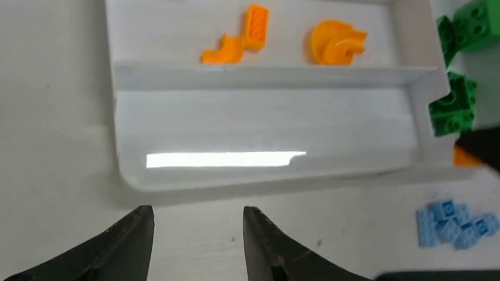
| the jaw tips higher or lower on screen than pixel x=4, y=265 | higher |
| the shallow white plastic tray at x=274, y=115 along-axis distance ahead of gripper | 12.9 centimetres |
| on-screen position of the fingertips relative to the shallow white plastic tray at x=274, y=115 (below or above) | below |
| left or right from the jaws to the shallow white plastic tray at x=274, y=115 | right |
